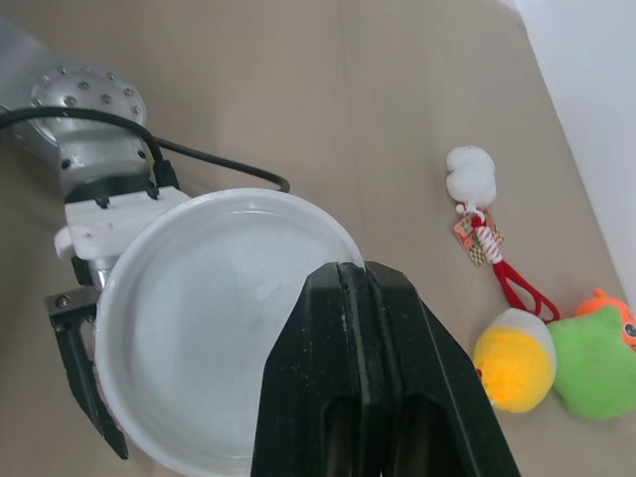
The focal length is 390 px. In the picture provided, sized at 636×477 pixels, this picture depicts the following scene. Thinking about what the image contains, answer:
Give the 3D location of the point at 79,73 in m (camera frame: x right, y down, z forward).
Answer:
(-0.137, -0.096, 0.222)

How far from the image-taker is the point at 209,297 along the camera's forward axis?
104mm

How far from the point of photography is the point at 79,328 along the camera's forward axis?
0.205 m

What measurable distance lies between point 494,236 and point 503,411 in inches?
6.87

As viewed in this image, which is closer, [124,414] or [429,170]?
[124,414]

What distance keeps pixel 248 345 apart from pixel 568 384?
36.0 centimetres

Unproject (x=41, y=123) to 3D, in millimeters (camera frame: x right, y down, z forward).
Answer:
(-149, -62, 208)

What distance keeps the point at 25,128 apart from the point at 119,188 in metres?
0.060

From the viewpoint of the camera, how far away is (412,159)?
15.96 inches

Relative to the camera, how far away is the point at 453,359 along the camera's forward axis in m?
0.064

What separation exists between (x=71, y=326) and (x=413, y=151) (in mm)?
338

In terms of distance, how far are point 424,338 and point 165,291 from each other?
66 millimetres

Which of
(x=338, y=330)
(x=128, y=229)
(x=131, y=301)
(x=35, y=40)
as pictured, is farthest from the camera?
(x=35, y=40)

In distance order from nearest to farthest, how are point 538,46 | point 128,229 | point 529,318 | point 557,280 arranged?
point 128,229 → point 529,318 → point 557,280 → point 538,46

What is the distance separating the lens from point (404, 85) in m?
0.446

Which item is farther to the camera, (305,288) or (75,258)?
(75,258)

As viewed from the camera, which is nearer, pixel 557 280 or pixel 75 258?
pixel 75 258

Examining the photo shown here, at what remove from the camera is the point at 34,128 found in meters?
0.209

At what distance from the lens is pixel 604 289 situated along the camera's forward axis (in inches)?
18.73

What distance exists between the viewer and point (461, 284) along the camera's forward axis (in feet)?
1.211

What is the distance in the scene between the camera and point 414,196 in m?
0.386

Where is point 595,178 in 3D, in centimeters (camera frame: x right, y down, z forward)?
(38.0, -8.4, 53.0)

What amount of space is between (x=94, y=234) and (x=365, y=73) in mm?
345
